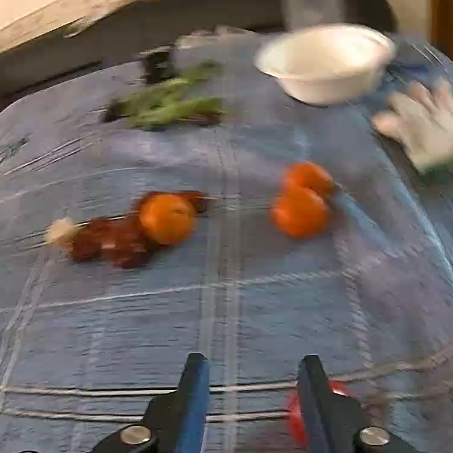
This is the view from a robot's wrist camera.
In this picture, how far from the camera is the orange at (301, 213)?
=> 9.1 inches
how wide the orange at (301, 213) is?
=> 1.5 inches
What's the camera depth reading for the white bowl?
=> 15.9 inches
